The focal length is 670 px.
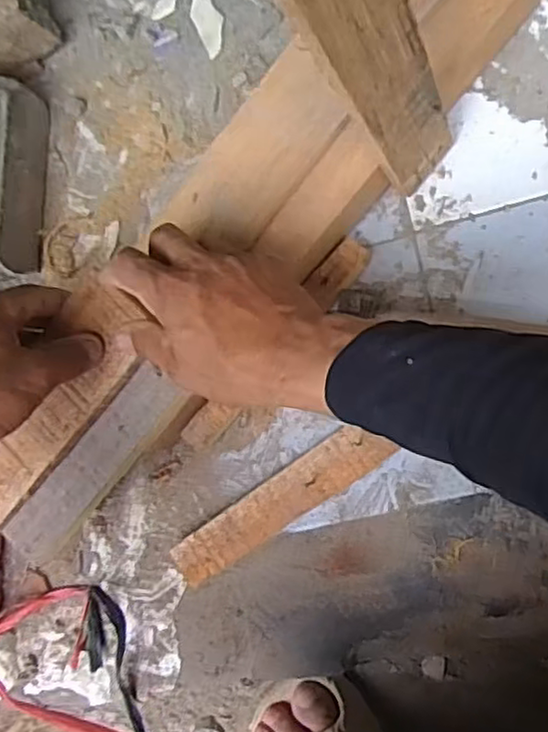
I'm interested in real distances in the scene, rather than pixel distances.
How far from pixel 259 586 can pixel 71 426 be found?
18.6 centimetres

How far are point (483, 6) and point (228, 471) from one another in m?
0.378

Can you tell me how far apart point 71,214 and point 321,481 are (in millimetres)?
301

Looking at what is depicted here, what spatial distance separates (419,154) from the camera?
451 millimetres

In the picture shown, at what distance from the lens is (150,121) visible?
1.869 feet

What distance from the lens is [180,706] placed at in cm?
64.7

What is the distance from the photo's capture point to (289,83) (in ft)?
1.522

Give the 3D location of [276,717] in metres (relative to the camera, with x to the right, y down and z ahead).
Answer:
(0.003, 0.320, 0.593)

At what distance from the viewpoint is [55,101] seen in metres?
0.600

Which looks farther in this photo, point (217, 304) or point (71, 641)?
point (71, 641)

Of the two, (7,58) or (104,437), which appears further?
(7,58)

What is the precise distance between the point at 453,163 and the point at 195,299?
0.769 ft

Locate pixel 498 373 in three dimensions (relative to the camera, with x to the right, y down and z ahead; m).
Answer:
(0.095, 0.004, 0.273)

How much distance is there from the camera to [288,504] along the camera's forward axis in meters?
0.499

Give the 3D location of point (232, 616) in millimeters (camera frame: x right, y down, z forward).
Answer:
(-32, 201, 532)

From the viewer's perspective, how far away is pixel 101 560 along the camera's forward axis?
56.2 centimetres

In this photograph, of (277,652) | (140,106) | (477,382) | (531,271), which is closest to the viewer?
(477,382)

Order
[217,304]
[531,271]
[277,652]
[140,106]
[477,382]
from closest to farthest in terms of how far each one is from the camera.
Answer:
1. [477,382]
2. [217,304]
3. [531,271]
4. [277,652]
5. [140,106]

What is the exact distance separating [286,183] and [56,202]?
0.219m

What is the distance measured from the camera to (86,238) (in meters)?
0.582

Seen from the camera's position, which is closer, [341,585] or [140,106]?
[341,585]

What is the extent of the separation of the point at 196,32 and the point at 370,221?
0.676ft

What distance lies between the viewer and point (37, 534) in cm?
51.2
